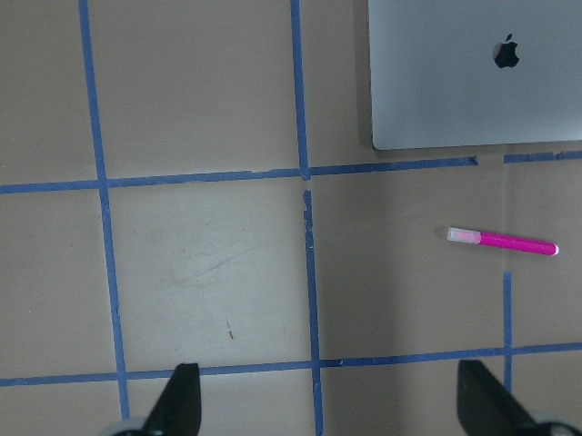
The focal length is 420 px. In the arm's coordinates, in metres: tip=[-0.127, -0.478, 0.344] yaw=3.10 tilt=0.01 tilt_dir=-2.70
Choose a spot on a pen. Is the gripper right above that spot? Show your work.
Pen: pixel (502, 240)
Going straight down, the gripper lands at: (300, 238)
Offset right in the picture ≈ 0.237 m
Offset up in the picture ≈ -0.003 m
Picture right, in the arm's axes = (cos(yaw), sin(yaw)) = (cos(3.10), sin(3.10)) = (-0.999, 0.042)
Picture up, in the arm's axes = (-sin(yaw), cos(yaw)) = (-0.042, -0.999)
Move = offset right * picture right + offset up * picture up = 0.237 * (-0.999, 0.042) + (-0.003) * (-0.042, -0.999) = (-0.237, 0.013) m
Goal = tip + move = (-0.127, -0.478) + (-0.237, 0.013) = (-0.364, -0.465) m
Length of the move = sqrt((-0.237)^2 + 0.013^2) = 0.237 m
Lined up (within 0.02 m)? 0.237 >= 0.02, so no
